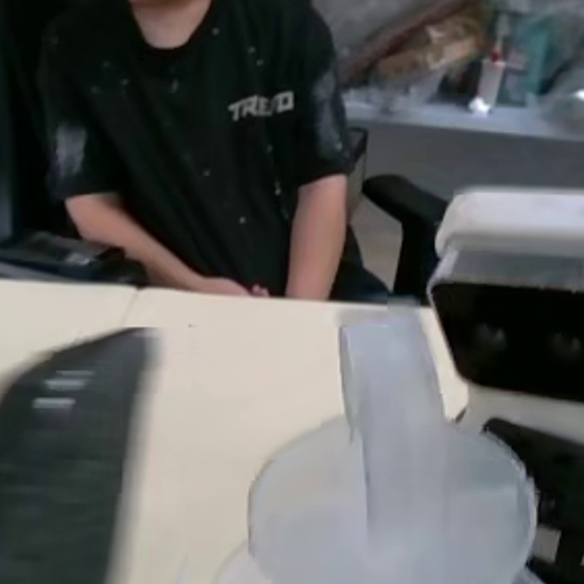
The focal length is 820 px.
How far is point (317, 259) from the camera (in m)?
1.10
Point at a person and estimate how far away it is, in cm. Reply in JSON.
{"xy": [185, 88], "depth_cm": 104.3}
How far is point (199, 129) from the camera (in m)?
1.05
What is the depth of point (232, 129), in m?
1.06
